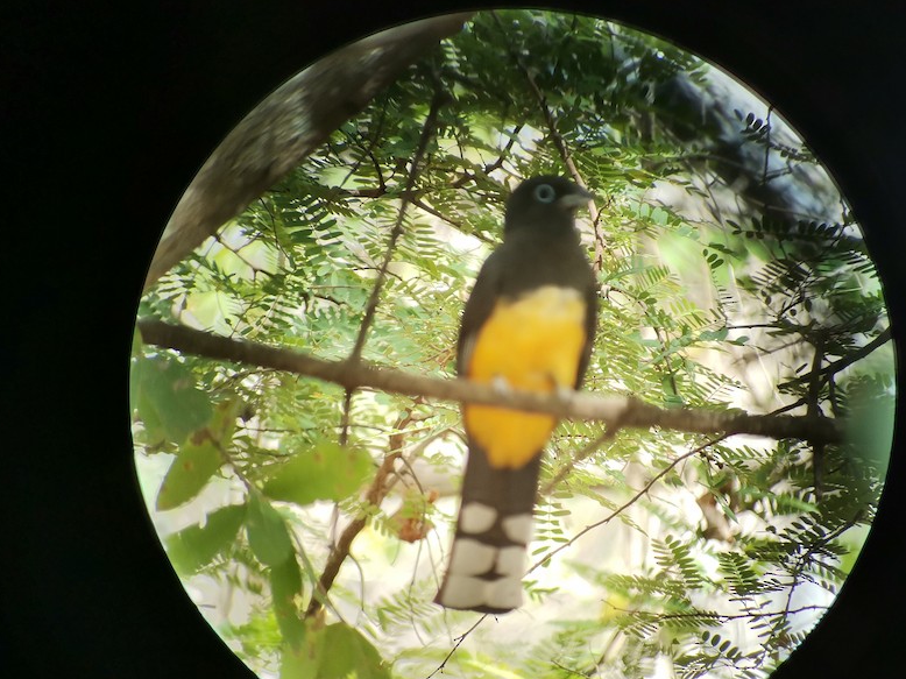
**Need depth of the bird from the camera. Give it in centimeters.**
Somewhere near 58.1 centimetres.

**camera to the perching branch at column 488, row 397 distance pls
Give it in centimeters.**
I'd estimate 58.3 centimetres.

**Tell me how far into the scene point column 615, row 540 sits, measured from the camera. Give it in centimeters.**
Roughly 59.1 centimetres from the viewpoint.

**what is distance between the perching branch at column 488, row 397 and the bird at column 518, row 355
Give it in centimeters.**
~3.0 centimetres

